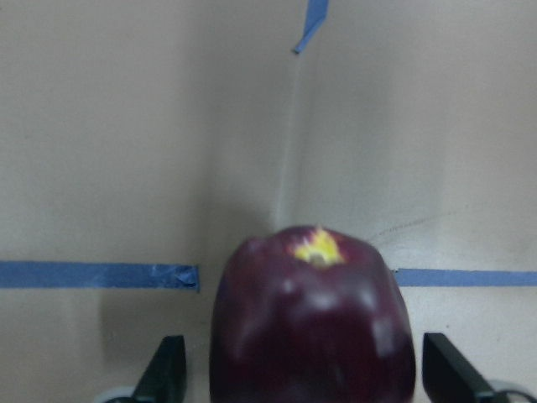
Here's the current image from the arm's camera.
For a straight-on approach to the red apple at [312, 327], shift the end effector 0.1 inches to the right and 0.5 inches up.
